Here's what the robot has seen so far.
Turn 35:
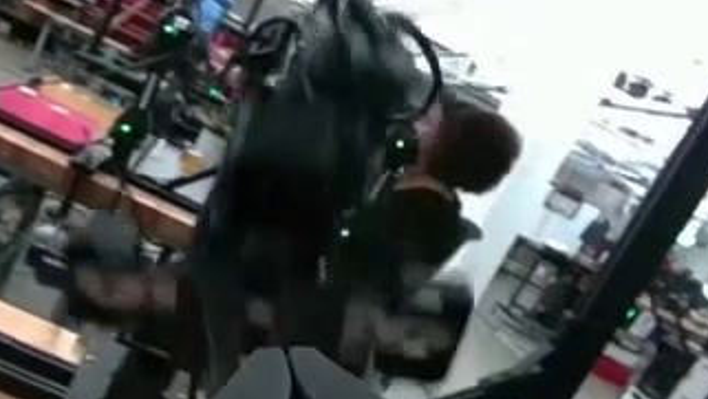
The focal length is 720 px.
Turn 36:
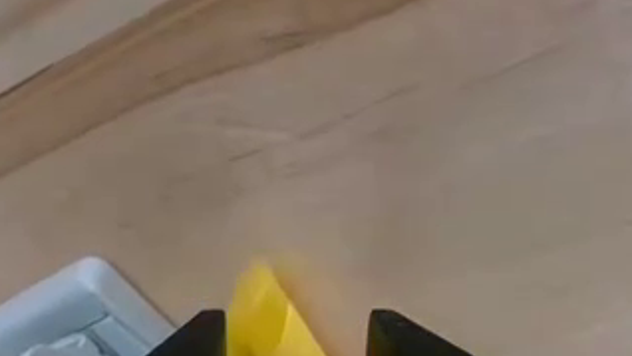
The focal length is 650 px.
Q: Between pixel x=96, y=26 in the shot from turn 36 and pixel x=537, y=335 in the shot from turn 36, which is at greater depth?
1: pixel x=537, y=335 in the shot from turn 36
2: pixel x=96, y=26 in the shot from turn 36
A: 1
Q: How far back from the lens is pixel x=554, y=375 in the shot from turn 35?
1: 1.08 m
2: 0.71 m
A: 2
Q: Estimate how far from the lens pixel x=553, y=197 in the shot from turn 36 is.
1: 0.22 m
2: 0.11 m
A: 2
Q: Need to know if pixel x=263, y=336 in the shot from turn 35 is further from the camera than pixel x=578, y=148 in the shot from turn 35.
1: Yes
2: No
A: 2
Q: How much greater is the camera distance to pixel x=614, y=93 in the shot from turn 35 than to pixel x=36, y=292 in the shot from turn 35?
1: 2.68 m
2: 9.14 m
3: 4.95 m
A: 1
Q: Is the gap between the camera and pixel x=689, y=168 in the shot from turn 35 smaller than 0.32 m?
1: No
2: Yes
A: 1
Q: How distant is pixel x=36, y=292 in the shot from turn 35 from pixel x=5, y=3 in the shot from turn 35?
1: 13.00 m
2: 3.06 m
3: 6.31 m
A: 2
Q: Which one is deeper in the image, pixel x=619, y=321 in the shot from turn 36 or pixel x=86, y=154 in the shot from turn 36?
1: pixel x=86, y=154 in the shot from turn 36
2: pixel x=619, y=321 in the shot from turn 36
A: 2
